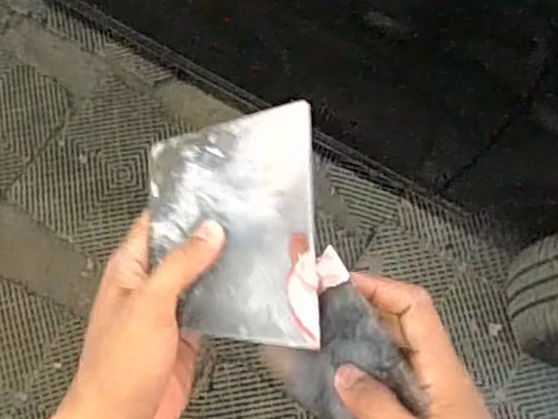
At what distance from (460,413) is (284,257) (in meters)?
0.124

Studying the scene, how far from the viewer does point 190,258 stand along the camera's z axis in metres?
0.379

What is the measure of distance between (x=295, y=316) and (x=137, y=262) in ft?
0.320

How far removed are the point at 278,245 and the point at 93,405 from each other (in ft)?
0.434

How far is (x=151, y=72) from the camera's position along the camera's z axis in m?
1.749

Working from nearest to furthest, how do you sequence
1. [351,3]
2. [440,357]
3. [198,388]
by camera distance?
[440,357], [198,388], [351,3]

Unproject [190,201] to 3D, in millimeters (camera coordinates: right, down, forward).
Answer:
(-54, -5, 414)

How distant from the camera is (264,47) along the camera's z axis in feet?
5.699

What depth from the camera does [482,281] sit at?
60.40 inches

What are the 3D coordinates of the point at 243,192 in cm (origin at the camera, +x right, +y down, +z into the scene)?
(-2.1, -1.0, 40.6)

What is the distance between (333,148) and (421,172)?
0.706ft

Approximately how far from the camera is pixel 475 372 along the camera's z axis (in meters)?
1.575

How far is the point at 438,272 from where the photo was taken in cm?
157.5

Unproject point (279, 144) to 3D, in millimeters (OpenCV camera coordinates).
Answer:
(0, -39, 413)

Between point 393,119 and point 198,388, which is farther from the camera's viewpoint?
point 393,119

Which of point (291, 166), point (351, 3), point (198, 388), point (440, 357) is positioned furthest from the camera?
point (351, 3)

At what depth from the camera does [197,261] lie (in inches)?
14.99

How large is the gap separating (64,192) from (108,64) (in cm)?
34.6

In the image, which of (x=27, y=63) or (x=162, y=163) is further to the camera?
(x=27, y=63)

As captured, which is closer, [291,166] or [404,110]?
[291,166]

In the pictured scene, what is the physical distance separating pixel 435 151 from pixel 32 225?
0.998 m

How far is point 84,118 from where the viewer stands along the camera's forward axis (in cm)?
172.3

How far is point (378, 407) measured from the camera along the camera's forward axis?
0.356 metres
